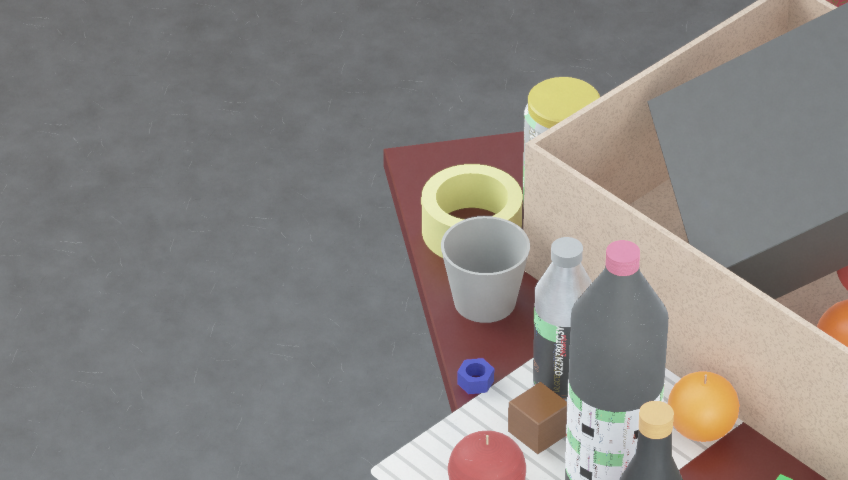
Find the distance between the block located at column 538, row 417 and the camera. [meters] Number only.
2.67
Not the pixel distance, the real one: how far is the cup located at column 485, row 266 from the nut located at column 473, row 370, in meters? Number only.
0.14
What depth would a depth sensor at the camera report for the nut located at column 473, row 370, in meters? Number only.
2.77
